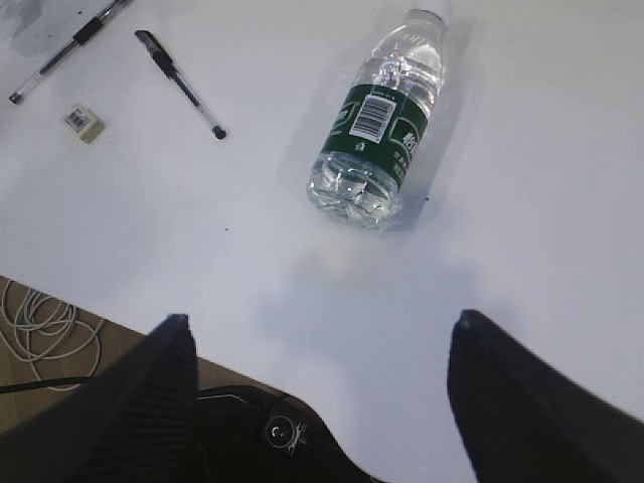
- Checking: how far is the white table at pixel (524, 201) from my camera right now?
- Close to 34.0 centimetres.
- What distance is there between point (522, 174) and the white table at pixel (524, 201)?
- Around 2.1 centimetres, point to point.
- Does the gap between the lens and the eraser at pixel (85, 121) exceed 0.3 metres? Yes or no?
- yes
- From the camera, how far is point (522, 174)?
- Maybe 34.8 centimetres.
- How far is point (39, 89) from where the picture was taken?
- Approximately 48.0 centimetres.
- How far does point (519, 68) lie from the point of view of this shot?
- The depth is 37.8 centimetres.
